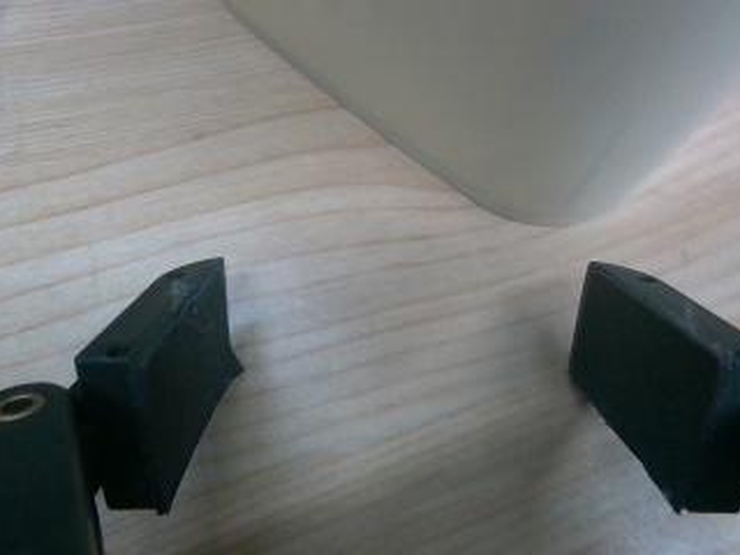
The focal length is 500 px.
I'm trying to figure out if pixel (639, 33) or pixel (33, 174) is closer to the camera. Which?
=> Pixel (639, 33).
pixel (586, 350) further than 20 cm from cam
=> No.
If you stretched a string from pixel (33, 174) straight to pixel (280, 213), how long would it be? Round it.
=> 6 cm.
